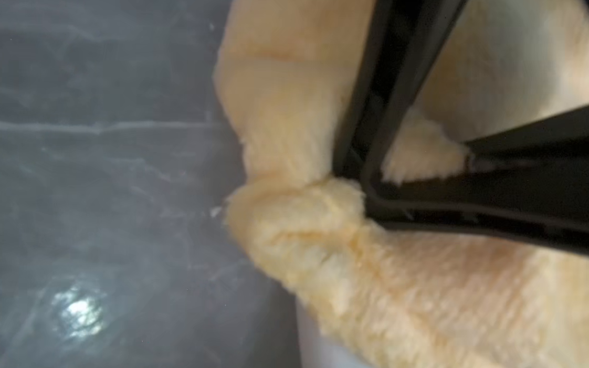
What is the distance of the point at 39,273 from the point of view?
0.089 m

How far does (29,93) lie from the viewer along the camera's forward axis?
9.3cm

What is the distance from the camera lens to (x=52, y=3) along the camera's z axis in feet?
0.311

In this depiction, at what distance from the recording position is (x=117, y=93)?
3.68 inches

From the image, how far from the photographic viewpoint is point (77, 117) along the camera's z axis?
0.304 feet

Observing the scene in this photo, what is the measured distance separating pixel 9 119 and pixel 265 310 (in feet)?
0.224

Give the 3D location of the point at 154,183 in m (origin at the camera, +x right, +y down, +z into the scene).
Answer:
(-0.032, 0.000, 0.092)

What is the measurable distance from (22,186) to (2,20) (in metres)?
0.034

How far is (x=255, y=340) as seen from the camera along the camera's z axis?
8.8 cm

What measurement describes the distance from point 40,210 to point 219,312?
0.044 metres

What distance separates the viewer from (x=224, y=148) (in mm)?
93

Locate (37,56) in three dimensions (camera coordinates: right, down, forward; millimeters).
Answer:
(-55, -26, 94)

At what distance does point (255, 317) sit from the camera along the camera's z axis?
89 millimetres

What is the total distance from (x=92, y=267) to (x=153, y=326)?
1.8cm
